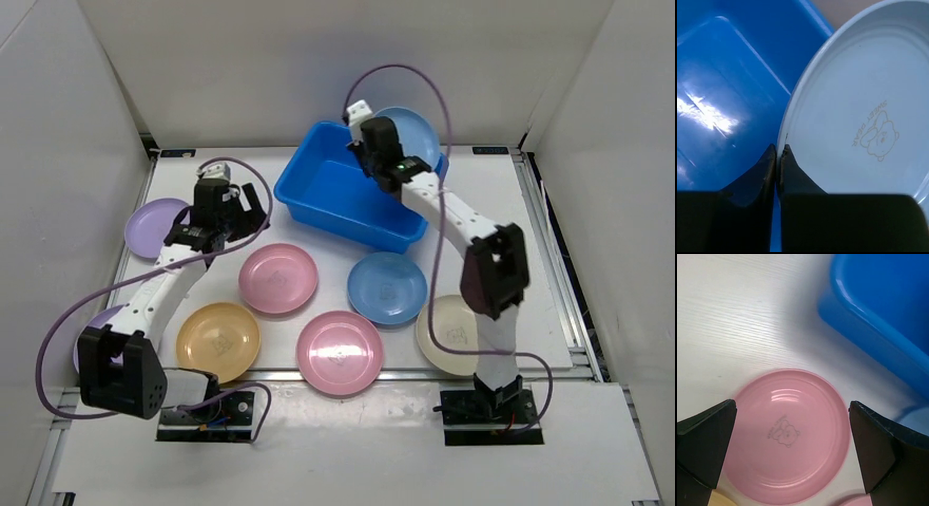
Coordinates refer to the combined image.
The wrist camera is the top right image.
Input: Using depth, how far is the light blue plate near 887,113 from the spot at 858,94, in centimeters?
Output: 3.2 cm
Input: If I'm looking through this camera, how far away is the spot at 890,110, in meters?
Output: 0.180 m
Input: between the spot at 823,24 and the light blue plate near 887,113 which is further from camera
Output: the spot at 823,24
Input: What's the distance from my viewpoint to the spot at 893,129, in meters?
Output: 0.187 m
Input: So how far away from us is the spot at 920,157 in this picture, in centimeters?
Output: 21.1 cm
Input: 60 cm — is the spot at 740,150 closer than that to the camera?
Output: yes
